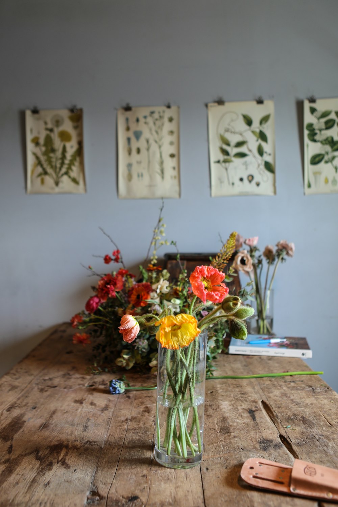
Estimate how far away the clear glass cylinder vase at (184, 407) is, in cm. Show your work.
Edges: (197, 337), (191, 467)
True size ≈ 27.1 cm
Size in pixels = √((197 − 191)² + (467 − 337)²) = 130 px
Focal length ≈ 410 px
Depth = focal length × true size / size in pixels = 410 × 27.1 / 130 = 85.5 cm
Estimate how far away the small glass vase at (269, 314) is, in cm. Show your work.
Edges: (272, 289), (271, 333)
True size ≈ 19.7 cm
Size in pixels = √((272 − 271)² + (333 − 289)²) = 44 px
Depth = focal length × true size / size in pixels = 410 × 19.7 / 44 = 183.6 cm
